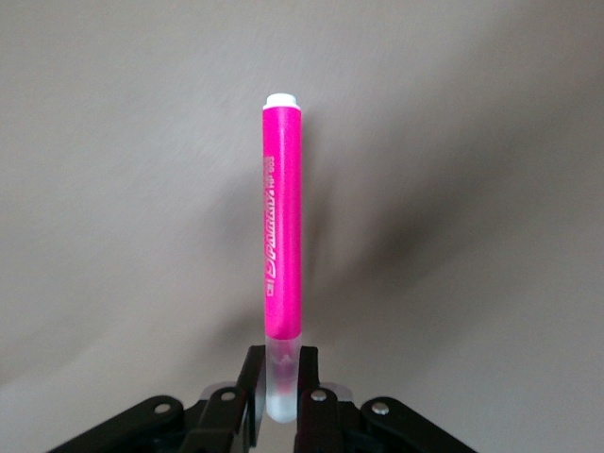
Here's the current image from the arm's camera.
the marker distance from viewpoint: 13.3 cm
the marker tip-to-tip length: 13.1 cm
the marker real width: 1.4 cm
